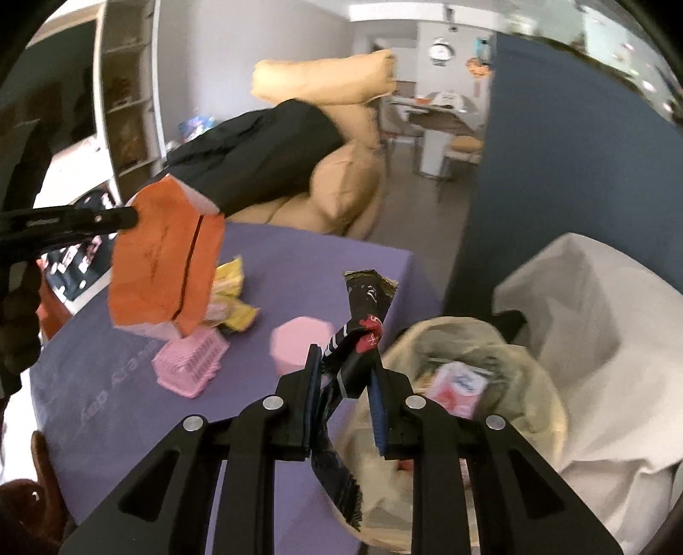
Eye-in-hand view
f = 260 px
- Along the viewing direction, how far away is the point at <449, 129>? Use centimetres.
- 212.6 cm
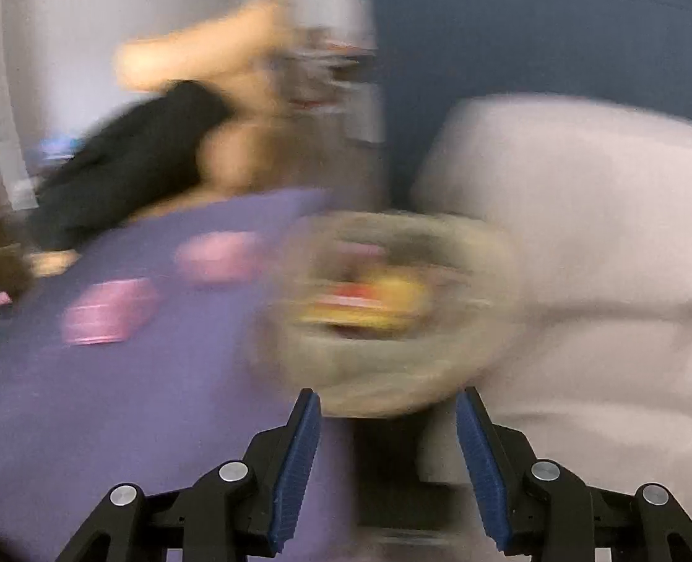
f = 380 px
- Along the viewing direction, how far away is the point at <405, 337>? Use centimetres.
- 30.5 cm
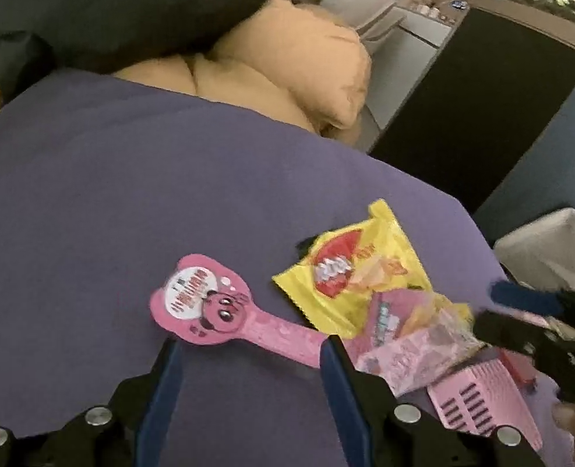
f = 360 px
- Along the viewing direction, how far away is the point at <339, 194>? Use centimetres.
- 32.0 cm
